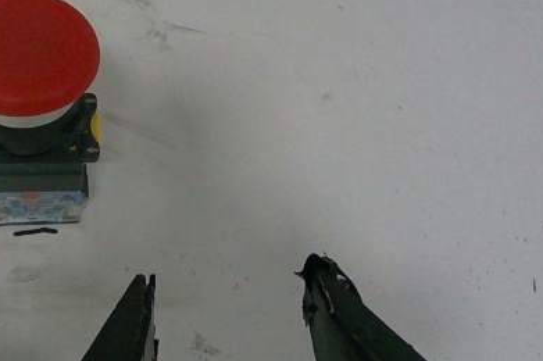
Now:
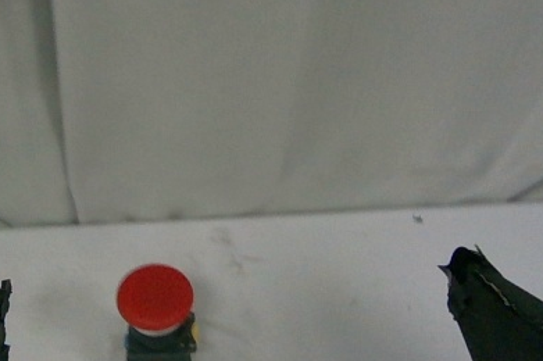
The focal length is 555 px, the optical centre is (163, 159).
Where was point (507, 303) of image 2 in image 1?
on the gripper
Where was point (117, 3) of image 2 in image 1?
out of view
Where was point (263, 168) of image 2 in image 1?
out of view
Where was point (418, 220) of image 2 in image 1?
out of view
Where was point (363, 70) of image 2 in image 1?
out of view
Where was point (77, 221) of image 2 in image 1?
out of view
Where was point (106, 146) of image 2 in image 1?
out of view
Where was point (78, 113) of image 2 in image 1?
out of view
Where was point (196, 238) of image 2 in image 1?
out of view
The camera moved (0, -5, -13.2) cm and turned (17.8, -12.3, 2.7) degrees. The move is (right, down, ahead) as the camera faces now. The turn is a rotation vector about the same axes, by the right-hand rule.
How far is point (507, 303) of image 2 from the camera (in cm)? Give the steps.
Same point in image 1: it moves with the camera, so can't triangulate
Depth by eye ≈ 8.5 cm
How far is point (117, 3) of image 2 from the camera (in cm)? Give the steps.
Same point in image 1: out of view, so can't triangulate
Depth by eye ≈ 25.6 cm
